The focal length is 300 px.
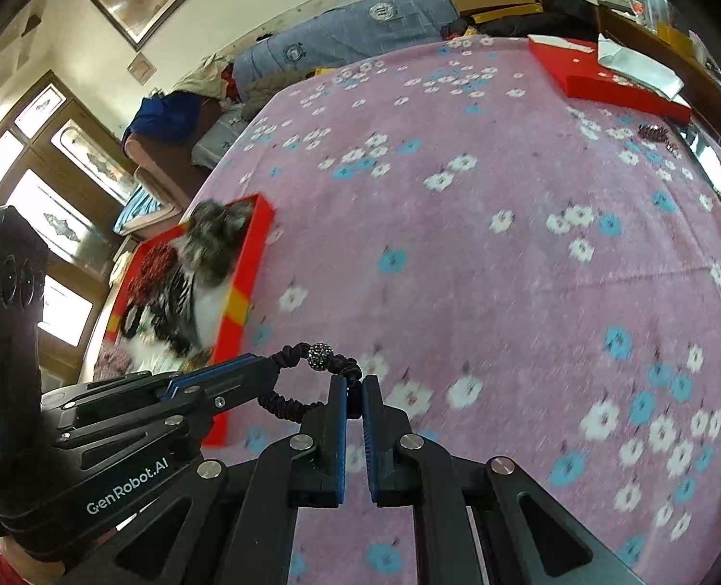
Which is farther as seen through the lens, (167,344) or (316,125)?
(316,125)

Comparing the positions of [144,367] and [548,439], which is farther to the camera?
[144,367]

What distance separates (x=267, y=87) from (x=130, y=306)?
5.393 ft

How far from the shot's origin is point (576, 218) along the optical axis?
0.183 m

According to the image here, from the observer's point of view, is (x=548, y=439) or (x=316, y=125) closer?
(x=548, y=439)

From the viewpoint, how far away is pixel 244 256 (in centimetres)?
26.1

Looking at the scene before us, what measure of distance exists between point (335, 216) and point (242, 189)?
19.7 cm

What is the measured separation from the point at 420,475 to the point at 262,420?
17.0 centimetres

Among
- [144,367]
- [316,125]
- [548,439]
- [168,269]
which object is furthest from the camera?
[316,125]

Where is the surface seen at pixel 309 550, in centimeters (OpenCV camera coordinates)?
(-3.2, 16.9, 13.7)

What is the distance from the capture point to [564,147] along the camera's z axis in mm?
217

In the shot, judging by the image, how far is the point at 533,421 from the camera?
13.7 cm

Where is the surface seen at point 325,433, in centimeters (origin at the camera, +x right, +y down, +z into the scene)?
(-1.0, 4.2, 8.1)

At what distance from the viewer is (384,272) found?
22.5cm

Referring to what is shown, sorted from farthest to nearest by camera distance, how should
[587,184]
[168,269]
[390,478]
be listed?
[168,269]
[587,184]
[390,478]

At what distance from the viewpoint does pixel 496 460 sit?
0.066 metres

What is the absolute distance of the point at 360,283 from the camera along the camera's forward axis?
0.228 metres

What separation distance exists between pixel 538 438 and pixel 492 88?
1.359 ft

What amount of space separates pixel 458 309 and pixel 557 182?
0.155 m

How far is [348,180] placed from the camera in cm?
29.9

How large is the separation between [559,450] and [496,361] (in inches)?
2.77

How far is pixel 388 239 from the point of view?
0.239 m

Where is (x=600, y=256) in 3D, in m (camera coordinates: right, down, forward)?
(0.176, -0.028, 0.162)
